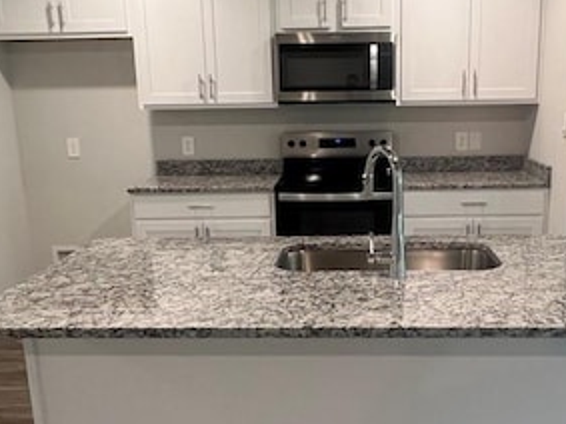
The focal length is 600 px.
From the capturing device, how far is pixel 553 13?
3501 millimetres

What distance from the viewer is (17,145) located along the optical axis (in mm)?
4515

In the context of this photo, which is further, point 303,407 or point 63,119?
point 63,119

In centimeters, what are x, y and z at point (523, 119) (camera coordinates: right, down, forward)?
(167, -64, 405)

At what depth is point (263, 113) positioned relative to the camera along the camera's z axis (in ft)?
14.1

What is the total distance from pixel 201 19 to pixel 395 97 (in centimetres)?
132

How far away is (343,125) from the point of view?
4242 mm

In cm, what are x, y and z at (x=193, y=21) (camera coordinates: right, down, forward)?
(-55, -121, 394)

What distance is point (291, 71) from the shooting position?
3.84 meters

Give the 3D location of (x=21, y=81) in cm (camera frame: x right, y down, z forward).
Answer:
(-180, -91, 443)

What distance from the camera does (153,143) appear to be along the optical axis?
4428mm

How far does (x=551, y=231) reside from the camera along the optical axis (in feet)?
11.6

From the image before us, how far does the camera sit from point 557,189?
3.47 metres

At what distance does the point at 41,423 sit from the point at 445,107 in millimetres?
3213

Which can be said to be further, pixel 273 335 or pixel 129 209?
pixel 129 209

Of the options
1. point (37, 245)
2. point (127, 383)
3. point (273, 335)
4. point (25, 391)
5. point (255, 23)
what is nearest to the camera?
point (273, 335)

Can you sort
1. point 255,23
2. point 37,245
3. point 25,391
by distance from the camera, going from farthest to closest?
1. point 37,245
2. point 255,23
3. point 25,391

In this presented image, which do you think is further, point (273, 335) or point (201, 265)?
point (201, 265)

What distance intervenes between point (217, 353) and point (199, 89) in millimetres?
2584

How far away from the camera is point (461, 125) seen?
4.14 meters

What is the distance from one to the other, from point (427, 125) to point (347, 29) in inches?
34.6

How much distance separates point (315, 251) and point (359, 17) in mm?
2096

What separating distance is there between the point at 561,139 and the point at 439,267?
1681mm
